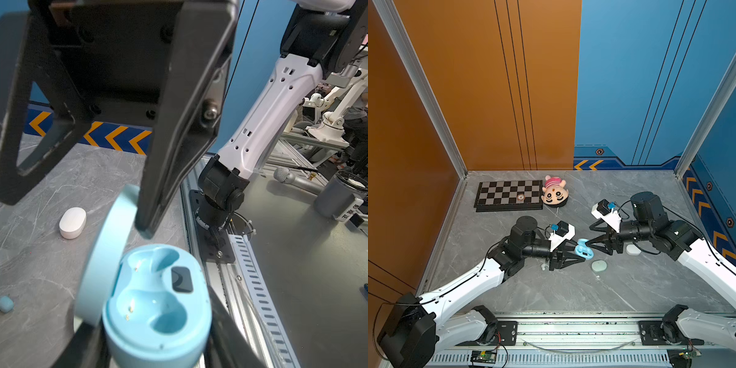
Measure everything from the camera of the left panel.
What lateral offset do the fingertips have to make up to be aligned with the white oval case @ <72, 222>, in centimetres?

15.2 cm left.

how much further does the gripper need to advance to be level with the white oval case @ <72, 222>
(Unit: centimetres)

24.8 cm.

